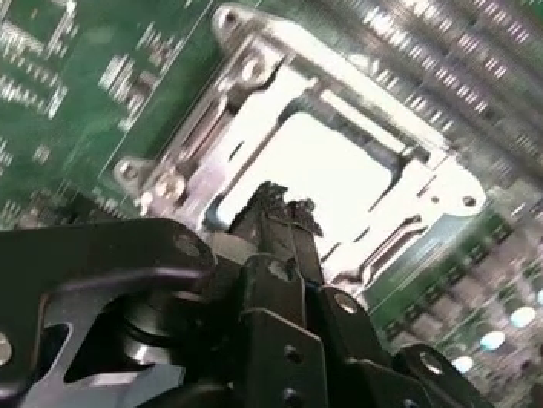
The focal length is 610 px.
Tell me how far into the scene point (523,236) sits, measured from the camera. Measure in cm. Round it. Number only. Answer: 21
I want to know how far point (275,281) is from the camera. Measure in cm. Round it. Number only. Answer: 12
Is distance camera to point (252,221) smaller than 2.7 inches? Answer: no
